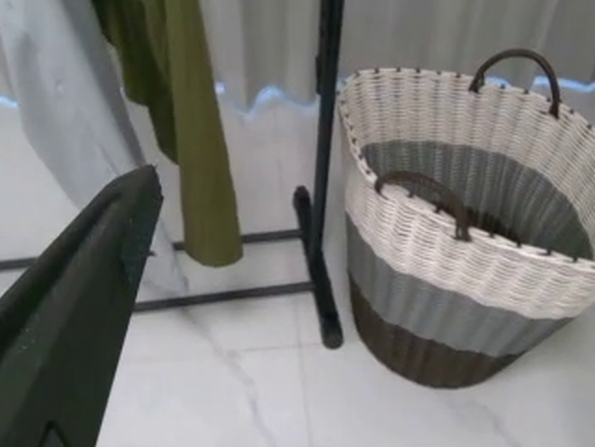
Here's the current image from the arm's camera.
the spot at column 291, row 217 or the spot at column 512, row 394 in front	The spot at column 512, row 394.
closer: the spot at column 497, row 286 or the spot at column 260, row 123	The spot at column 497, row 286.
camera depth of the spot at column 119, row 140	708 millimetres.
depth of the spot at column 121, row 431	1063 millimetres.
